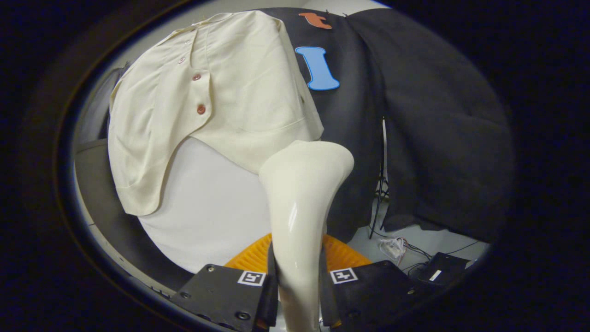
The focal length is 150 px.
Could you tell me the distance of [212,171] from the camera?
0.615ft

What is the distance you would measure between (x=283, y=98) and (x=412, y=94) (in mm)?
790

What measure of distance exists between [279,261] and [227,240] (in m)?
0.139

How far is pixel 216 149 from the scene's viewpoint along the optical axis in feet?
0.611

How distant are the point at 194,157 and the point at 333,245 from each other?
21.3cm

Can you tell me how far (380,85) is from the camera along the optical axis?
2.069 feet

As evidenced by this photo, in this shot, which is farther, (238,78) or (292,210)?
(238,78)

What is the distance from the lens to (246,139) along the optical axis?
0.191 metres

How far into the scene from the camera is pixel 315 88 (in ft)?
1.798

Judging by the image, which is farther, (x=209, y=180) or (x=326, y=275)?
(x=209, y=180)

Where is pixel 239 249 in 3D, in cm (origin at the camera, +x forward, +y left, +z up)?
(19.3, 8.9, -13.8)

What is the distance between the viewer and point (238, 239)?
7.60 inches

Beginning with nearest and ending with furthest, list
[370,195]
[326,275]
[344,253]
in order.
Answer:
[326,275], [344,253], [370,195]

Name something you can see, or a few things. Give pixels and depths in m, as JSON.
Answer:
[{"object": "garment steamer", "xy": [302, 202], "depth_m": 0.109}, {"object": "hanging cream shirt", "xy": [239, 92], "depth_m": 0.183}]

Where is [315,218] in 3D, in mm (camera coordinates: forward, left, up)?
(107, -13, -40)

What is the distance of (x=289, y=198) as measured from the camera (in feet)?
0.368

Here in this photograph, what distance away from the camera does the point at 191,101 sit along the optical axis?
0.160m

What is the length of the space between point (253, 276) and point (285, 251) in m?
0.038
